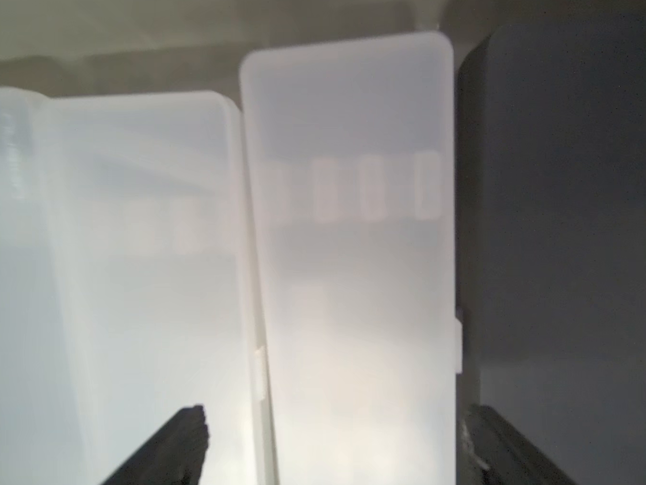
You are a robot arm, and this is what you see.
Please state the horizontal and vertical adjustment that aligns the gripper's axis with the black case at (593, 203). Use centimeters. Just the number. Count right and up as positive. (+9.5, +4.9)
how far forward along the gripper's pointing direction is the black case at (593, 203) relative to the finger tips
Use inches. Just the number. 1.7
